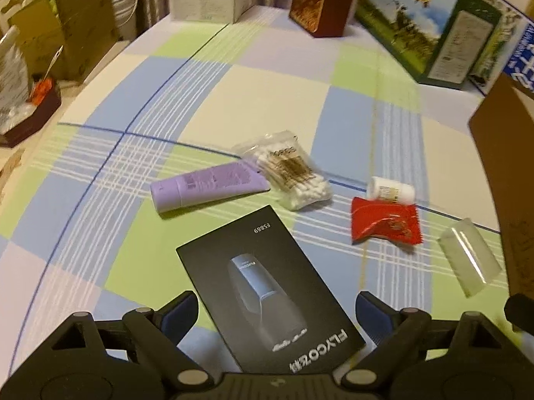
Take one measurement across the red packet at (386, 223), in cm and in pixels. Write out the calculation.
True span ≈ 3.4 cm
Endpoints: (386, 238), (387, 202)
Span in pixels = sqrt((387 - 386)^2 + (238 - 202)^2) = 36 px
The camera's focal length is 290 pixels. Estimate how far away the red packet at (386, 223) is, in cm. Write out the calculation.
Depth = focal length * true span / span in pixels = 290 * 3.4 / 36 = 27.4 cm
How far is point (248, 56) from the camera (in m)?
0.390
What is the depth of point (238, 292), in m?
0.184
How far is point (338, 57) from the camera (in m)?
0.419
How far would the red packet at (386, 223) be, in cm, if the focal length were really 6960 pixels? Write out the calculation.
Depth = focal length * true span / span in pixels = 6960 * 3.4 / 36 = 657.3 cm
